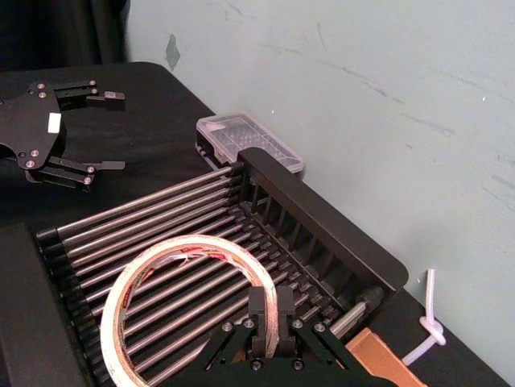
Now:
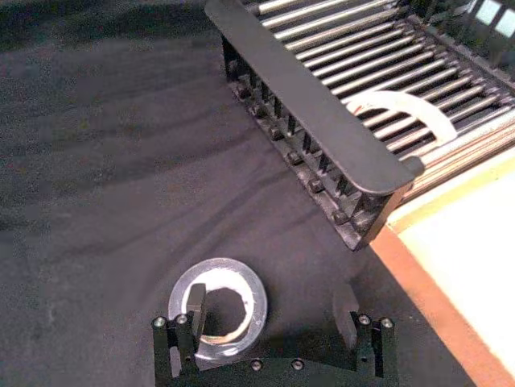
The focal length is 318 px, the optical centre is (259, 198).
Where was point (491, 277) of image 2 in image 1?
out of view
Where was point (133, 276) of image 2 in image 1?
out of view
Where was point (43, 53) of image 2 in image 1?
out of view
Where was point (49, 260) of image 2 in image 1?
out of view
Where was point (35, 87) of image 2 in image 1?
out of view
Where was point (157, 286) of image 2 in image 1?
out of view
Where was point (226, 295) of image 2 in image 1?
out of view
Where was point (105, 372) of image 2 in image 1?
out of view
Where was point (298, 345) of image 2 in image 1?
out of view
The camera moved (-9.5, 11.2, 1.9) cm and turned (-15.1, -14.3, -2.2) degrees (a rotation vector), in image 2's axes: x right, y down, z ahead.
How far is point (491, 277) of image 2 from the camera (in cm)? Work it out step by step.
In image 1: out of view, so can't triangulate
Depth: about 21.4 cm
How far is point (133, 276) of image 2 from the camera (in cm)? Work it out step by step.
In image 1: out of view, so can't triangulate
Depth: about 22.5 cm
